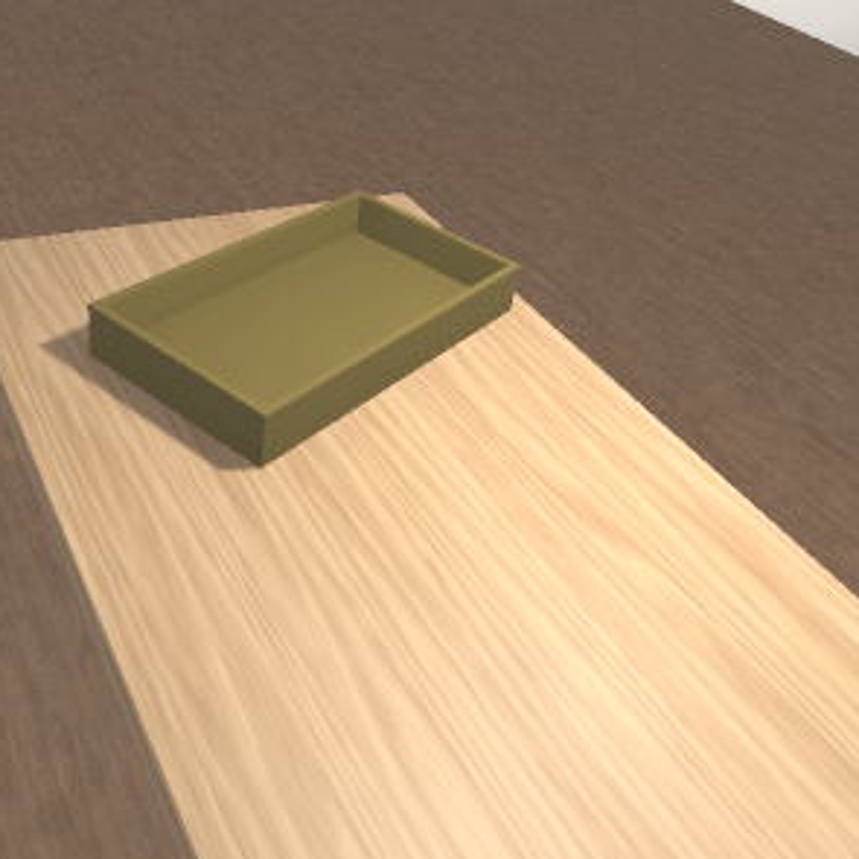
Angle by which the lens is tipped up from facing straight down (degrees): 53
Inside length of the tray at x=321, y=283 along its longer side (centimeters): 35.7
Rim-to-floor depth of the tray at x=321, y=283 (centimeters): 4.4
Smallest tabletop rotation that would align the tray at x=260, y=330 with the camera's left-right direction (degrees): 54
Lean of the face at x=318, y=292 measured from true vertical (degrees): 90
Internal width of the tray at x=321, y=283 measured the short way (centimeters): 19.4
